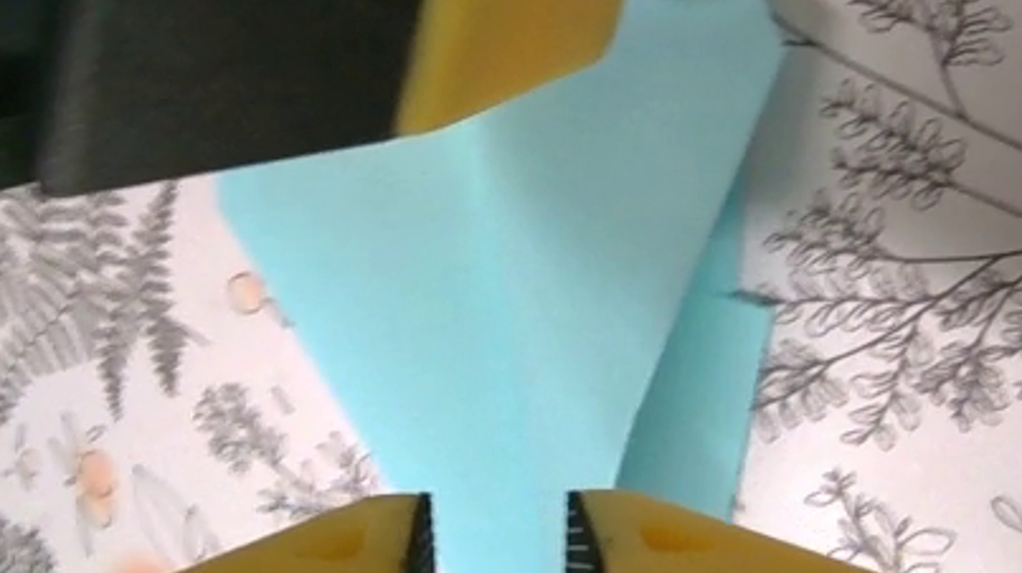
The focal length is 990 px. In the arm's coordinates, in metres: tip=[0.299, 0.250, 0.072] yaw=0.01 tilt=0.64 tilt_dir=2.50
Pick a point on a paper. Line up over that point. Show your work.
Paper: at (546, 287)
Going straight down, the gripper lands at: (707, 374)
Error right in the image ≈ -0.026 m
Error up in the image ≈ 0.011 m
Image right, in the arm's axes = (cos(yaw), sin(yaw)) = (cos(0.01), sin(0.01)) = (1.000, 0.010)
Image up, in the arm's axes = (-sin(yaw), cos(yaw)) = (-0.010, 1.000)
Move = error right × image right + error up × image up = -0.026 × (1.000, 0.010) + 0.011 × (-0.010, 1.000) = (-0.026, 0.011) m
Target = tip + move = (0.299, 0.250) + (-0.026, 0.011) = (0.273, 0.261) m
Distance to move = √((-0.026)² + 0.011²) = 0.028 m
Lined up before moving (within 0.02 m)? 0.028 ≥ 0.02, so no
